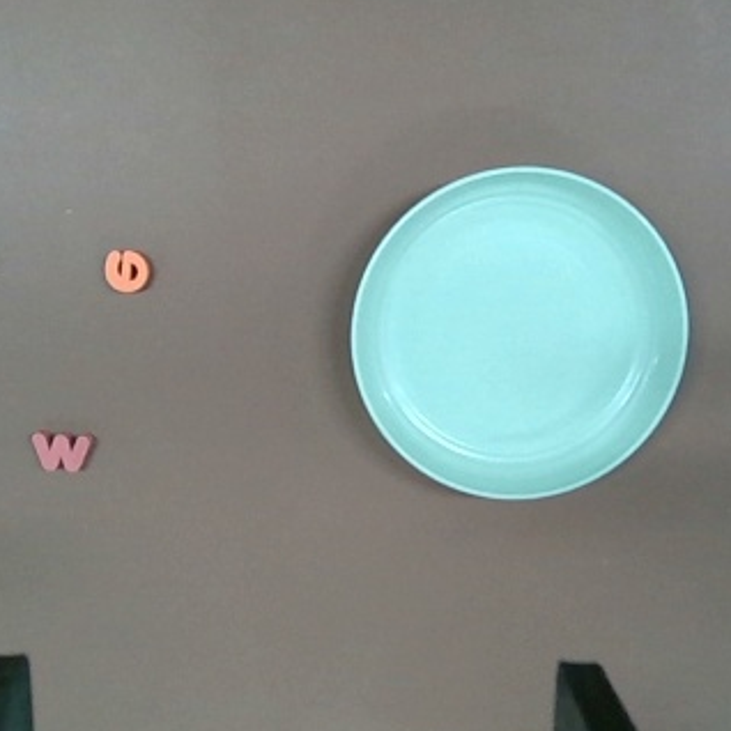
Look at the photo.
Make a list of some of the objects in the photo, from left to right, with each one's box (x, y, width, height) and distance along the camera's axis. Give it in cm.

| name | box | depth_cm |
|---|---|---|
| pink letter w | [32, 432, 62, 42] | 55.6 |
| turquoise plate | [352, 168, 335, 331] | 54.1 |

